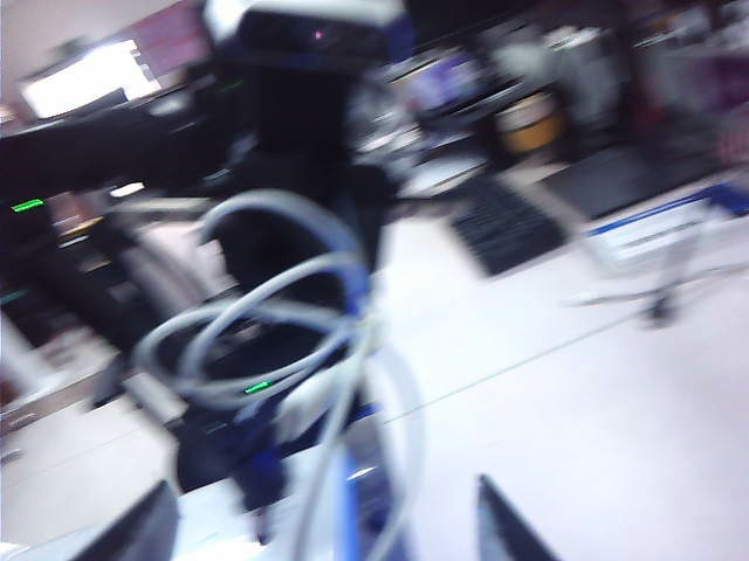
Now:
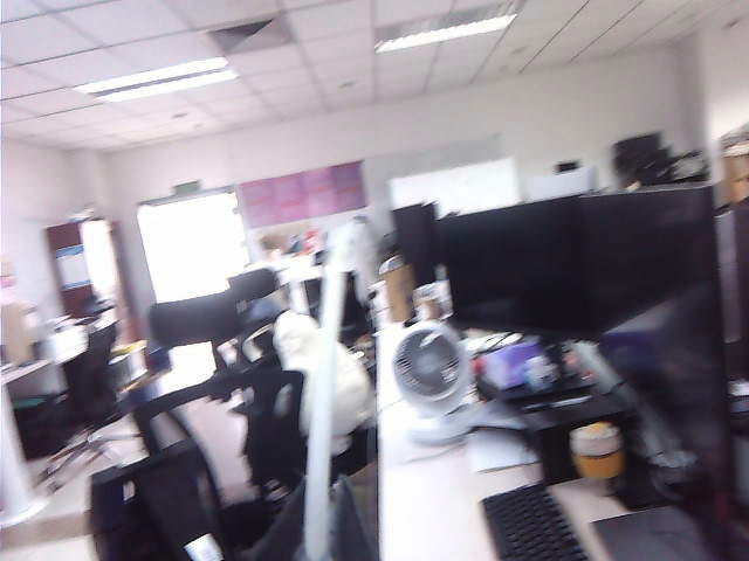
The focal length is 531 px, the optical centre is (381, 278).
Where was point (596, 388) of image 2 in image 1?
[529, 76]
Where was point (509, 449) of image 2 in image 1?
[458, 162]
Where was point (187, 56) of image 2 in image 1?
out of view
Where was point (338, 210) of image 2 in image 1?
hidden
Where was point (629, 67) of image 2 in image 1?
out of view
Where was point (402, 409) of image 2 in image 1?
hidden
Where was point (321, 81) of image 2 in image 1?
out of view
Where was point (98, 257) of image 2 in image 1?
hidden
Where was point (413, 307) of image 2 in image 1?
hidden
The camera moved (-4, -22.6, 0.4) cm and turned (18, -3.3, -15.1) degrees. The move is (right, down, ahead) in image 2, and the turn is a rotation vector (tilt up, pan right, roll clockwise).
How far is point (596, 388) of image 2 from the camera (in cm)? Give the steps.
In image 1: (529, 76)
Lens distortion: small
With the camera's turn undone = (529, 76) rotated by (-18, 3.3, 15.1) degrees = (578, 295)
Disparity in y = 295 - 388 = -93 px
Pixels from centre = 295 - 278 = 17 px
Depth = (focal length * move down - pixels from centre * move ahead) / disparity = (531 * (-22.6) - 17 * 0.4) / (-93) = (-12000.6 - 6.8) / (-93) = -12007.4 / (-93) = 129.1 cm
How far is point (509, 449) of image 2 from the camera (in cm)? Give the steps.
In image 1: (458, 162)
Lens distortion: small
With the camera's turn undone = (458, 162) rotated by (-18, 3.3, 15.1) degrees = (494, 357)
Disparity in y = 357 - 449 = -92 px
Pixels from centre = 357 - 278 = 79 px
Depth = (focal length * move down - pixels from centre * move ahead) / disparity = (531 * (-22.6) - 79 * 0.4) / (-92) = (-12000.6 - 31.6) / (-92) = -12032.2 / (-92) = 130.8 cm
